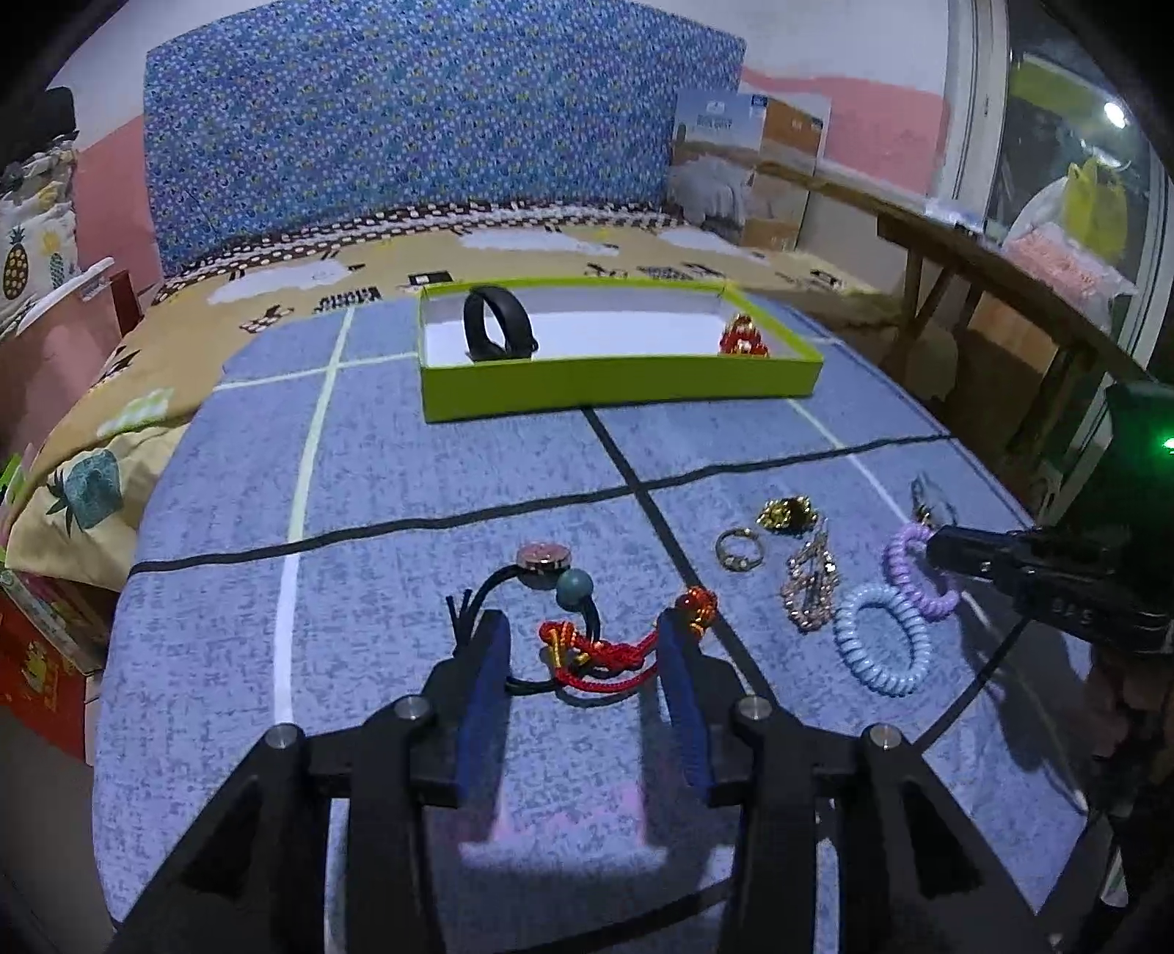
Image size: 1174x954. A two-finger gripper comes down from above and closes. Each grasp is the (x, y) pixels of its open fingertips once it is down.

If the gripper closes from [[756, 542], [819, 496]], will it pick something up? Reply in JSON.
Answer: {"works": false, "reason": "slips"}

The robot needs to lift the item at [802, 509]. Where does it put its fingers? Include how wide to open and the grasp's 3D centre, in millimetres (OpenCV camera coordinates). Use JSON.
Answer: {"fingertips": [[767, 476], [817, 565]], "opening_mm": 61, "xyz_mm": [103, 6, 204]}

